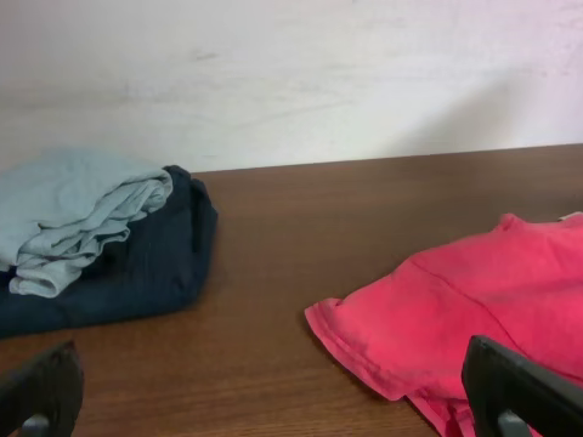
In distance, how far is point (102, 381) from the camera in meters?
0.285

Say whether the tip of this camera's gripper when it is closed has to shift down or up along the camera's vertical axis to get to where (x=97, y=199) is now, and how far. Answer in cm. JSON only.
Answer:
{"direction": "up", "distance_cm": 5.2}

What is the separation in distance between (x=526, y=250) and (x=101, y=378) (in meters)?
0.384

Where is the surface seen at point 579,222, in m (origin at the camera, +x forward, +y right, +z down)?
(0.442, 0.316, 0.005)

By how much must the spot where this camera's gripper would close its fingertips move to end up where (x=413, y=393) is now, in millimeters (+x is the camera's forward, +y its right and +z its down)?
(170, 86, 83)

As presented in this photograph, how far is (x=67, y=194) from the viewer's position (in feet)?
1.179

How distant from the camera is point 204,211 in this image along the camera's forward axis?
18.48 inches

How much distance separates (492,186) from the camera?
54.1cm

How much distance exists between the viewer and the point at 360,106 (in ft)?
1.946

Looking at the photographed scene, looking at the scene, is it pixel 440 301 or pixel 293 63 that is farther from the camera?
pixel 293 63

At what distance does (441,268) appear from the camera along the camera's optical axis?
0.361 meters

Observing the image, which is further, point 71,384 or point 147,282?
point 147,282

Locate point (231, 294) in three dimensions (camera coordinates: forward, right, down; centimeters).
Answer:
(36.7, -5.7, 7.1)

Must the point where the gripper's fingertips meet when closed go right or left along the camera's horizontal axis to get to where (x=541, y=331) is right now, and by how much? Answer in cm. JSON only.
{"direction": "right", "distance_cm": 18.7}

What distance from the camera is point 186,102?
558 millimetres

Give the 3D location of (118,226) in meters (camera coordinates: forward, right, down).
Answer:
(0.366, -0.164, 0.007)

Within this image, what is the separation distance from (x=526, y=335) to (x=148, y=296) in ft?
0.957

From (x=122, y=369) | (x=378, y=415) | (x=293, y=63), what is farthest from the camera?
(x=293, y=63)

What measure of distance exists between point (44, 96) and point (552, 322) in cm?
63.3

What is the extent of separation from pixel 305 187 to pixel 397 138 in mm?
183

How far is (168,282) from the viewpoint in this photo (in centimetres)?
33.0

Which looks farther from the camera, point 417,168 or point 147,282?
point 417,168

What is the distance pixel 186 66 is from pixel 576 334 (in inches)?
20.35

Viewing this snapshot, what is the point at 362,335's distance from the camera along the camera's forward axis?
0.956 ft

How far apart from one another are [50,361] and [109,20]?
1.755 feet

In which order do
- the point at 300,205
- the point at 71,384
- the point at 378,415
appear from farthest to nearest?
1. the point at 300,205
2. the point at 378,415
3. the point at 71,384

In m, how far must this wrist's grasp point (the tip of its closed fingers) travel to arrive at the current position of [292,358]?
0.219
